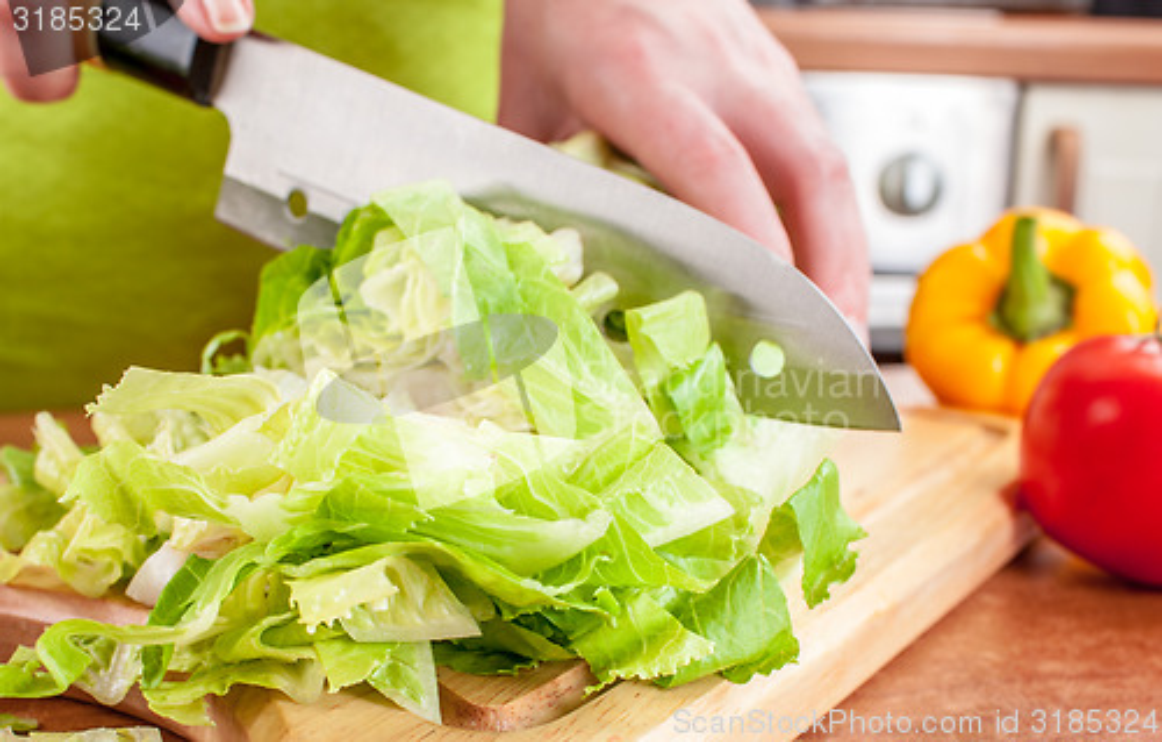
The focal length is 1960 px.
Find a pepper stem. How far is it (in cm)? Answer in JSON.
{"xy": [1033, 291], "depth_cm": 65.4}
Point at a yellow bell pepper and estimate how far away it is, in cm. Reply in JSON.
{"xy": [1021, 305], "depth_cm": 65.7}
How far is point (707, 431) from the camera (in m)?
0.484
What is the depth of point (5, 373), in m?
0.678
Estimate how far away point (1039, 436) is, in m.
0.543
